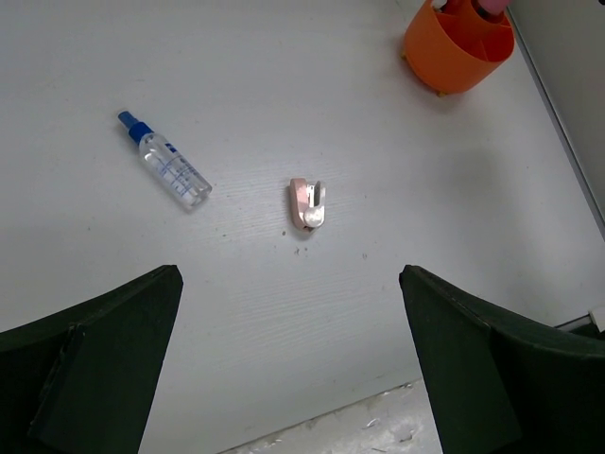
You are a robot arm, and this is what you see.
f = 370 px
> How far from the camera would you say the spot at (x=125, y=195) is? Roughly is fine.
0.39 metres
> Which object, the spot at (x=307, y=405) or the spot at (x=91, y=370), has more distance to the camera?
the spot at (x=307, y=405)
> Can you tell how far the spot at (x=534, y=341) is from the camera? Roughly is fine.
0.07 metres
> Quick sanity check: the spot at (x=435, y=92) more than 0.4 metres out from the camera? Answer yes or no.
yes
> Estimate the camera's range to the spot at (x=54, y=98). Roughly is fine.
0.40 metres
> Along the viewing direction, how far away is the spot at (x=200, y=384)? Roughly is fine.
0.37 metres
